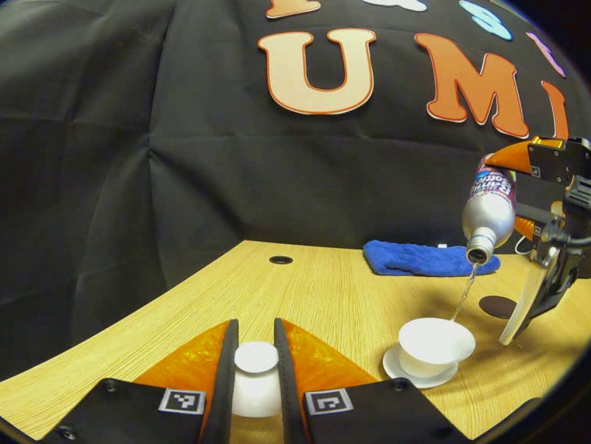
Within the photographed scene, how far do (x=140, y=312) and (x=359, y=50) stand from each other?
31.95 inches

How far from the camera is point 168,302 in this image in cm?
33.6

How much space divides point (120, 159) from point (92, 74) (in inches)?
10.33

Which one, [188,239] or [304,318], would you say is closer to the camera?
[304,318]

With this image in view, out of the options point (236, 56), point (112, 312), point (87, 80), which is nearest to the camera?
point (87, 80)

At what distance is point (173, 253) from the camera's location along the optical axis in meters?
0.70

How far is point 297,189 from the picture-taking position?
65.7 centimetres

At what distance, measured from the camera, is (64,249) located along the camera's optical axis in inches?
13.21

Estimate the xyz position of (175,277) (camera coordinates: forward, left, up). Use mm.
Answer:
(727, 386, -212)

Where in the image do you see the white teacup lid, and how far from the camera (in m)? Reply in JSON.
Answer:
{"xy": [257, 382], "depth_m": 0.085}

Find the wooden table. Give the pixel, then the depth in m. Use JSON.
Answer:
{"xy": [296, 295], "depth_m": 0.413}

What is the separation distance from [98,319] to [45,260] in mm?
224

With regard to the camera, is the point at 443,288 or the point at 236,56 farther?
the point at 236,56

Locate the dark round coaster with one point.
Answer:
(497, 307)

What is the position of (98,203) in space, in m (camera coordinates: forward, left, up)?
(0.424, 0.434, 0.049)

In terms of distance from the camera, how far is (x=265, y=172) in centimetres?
64.5

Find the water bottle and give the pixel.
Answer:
(489,209)

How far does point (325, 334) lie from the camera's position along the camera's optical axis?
0.971ft

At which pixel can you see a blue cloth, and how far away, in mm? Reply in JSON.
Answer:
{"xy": [424, 258], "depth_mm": 550}

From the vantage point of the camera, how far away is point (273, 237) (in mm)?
704

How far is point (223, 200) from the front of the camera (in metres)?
0.66

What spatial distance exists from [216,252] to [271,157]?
35.6 centimetres
